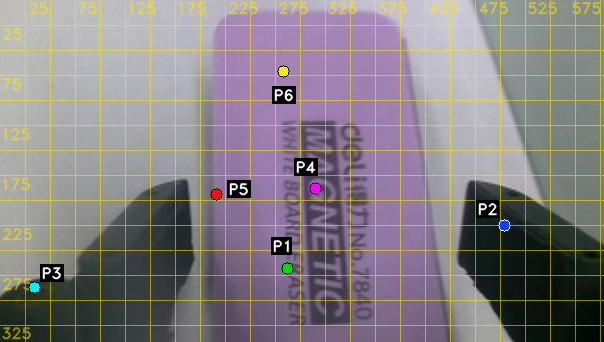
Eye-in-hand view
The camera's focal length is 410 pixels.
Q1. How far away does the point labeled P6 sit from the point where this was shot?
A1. 4.0 inches

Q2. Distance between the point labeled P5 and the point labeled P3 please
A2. 1.6 inches

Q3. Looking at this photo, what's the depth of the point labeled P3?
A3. 2.3 inches

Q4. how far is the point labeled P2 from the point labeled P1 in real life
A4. 1.7 inches

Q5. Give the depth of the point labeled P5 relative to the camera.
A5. 3.6 inches

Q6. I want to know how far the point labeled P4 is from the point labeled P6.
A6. 1.2 inches

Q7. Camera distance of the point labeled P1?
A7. 3.4 inches

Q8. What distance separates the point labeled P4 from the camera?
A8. 3.6 inches

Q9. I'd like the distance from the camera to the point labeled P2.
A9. 3.0 inches

